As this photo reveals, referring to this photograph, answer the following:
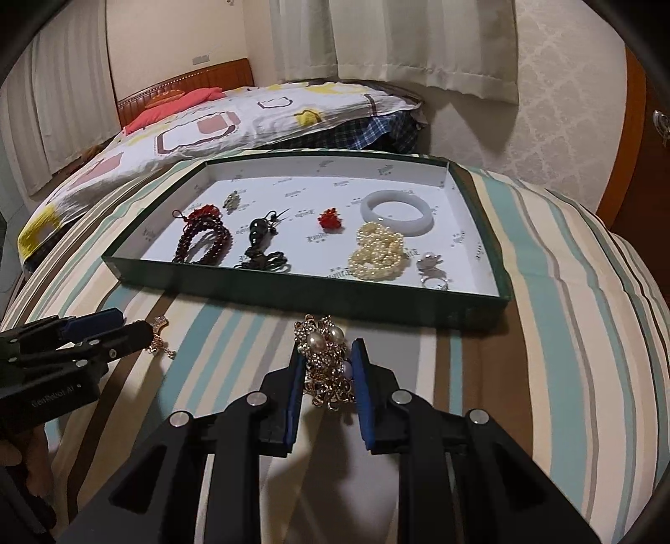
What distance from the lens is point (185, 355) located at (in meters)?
0.147

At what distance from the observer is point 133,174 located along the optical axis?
472mm

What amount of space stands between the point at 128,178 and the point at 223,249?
54.8 centimetres

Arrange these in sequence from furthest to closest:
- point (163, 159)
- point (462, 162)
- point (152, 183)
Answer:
point (462, 162) > point (163, 159) > point (152, 183)

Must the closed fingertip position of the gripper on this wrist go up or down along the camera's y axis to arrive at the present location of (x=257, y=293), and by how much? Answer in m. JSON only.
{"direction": "up", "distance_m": 0.032}

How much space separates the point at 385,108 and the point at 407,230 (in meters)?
0.772

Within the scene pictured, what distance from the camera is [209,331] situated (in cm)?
16.0

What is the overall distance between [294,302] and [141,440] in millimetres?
136

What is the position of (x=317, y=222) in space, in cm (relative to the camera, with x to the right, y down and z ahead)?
(-0.9, -6.0, 23.4)

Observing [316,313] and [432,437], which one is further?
[316,313]

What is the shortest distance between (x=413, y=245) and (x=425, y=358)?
0.337 ft

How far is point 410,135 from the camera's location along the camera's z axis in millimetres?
852

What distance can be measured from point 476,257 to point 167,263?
0.231 m

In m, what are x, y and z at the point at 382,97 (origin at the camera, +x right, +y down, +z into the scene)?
(0.196, -0.672, 0.713)

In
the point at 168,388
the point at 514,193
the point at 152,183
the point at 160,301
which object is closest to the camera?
the point at 168,388

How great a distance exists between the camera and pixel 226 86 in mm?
1834

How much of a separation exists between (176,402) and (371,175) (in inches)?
11.86

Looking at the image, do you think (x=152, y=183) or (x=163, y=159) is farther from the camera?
(x=163, y=159)

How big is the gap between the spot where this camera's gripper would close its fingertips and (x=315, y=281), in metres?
0.042

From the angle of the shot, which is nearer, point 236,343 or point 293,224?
point 236,343

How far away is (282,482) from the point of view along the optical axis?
0.318 feet

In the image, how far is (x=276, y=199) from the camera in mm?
271

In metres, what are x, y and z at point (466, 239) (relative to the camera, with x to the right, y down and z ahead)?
(0.122, -0.042, 0.199)

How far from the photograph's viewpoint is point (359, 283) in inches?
5.32

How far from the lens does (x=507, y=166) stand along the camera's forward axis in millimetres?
606

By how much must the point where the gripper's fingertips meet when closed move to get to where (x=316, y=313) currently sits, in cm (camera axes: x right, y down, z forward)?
(-0.8, -1.9, 3.4)

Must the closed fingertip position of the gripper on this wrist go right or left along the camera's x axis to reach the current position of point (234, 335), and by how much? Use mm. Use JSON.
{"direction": "left", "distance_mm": 61}
